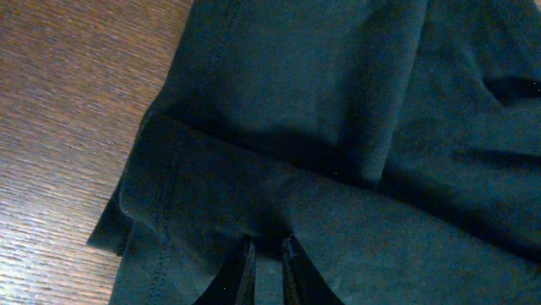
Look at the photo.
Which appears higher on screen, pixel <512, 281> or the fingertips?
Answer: the fingertips
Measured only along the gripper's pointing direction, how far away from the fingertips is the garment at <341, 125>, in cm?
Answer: 3 cm
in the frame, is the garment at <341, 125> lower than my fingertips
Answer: no
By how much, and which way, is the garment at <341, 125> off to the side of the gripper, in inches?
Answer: right: 1 in
